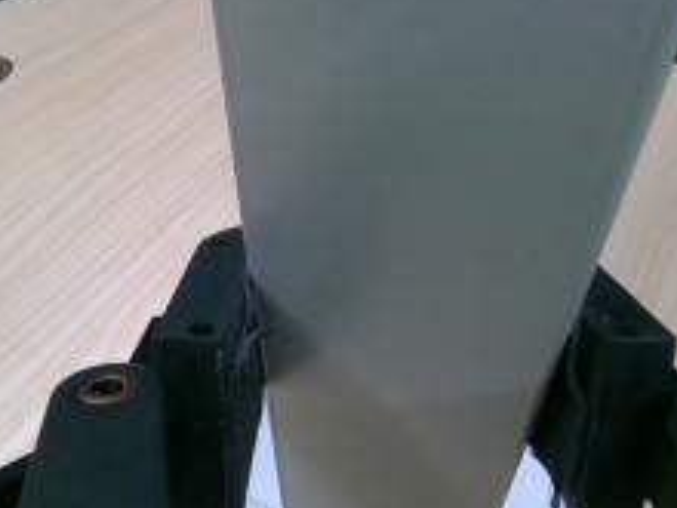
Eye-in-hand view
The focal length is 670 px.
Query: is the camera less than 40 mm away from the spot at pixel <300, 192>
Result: No
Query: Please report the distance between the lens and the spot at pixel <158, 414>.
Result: Approx. 6.7 cm
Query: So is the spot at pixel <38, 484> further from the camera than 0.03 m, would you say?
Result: Yes
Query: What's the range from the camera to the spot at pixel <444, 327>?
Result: Approx. 8.1 cm
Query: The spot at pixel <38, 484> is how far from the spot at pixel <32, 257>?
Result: Approx. 29.8 cm
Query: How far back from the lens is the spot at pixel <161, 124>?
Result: Approx. 41.0 cm
